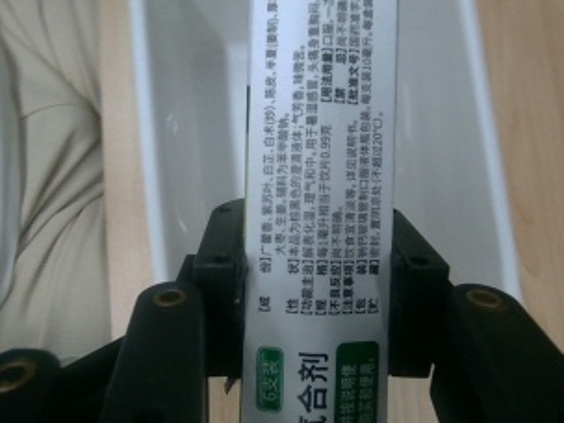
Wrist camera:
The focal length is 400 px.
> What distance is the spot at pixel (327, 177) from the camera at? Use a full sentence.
The spot at pixel (327, 177) is at a depth of 8.1cm.
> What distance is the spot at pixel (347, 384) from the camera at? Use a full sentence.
The spot at pixel (347, 384) is at a depth of 8.0cm.
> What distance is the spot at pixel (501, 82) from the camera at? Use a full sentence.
The spot at pixel (501, 82) is at a depth of 35.7cm.
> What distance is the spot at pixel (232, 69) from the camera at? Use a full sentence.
The spot at pixel (232, 69) is at a depth of 32.3cm.
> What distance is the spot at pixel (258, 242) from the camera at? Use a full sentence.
The spot at pixel (258, 242) is at a depth of 8.0cm.
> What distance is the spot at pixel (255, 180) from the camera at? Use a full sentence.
The spot at pixel (255, 180) is at a depth of 8.1cm.
